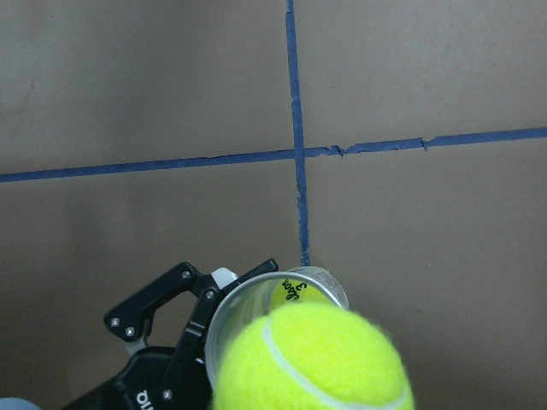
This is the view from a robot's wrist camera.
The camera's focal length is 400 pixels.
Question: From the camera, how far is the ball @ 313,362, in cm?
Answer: 13.9 cm from the camera.

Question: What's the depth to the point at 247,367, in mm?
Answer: The camera is 142 mm from the point at 247,367.

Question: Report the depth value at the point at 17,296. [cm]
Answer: That's 45.2 cm.

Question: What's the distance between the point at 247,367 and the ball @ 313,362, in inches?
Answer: Approximately 0.9 in.

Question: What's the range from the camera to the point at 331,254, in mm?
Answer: I'd say 401 mm.

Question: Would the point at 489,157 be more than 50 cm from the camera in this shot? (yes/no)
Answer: No

